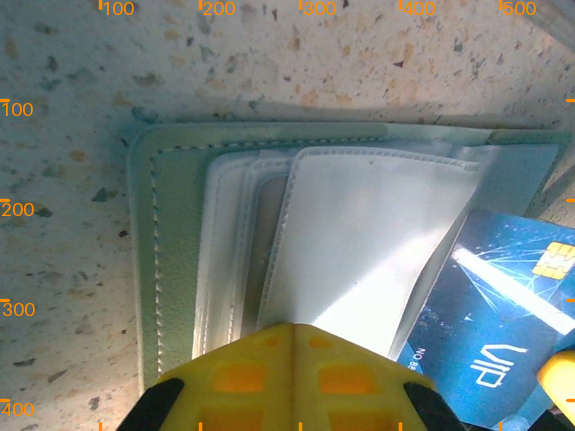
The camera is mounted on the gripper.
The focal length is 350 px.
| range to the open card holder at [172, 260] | 3 inches |
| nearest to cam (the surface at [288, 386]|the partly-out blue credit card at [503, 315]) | the surface at [288, 386] |
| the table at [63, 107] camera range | 2 inches |
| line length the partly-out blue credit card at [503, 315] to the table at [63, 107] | 5 inches |
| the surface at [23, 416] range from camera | 3 inches |
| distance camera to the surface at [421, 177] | 4 inches |
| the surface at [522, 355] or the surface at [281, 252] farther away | the surface at [522, 355] |
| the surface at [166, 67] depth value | 2 inches |
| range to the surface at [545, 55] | 4 inches |
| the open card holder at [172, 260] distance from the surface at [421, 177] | 3 inches |
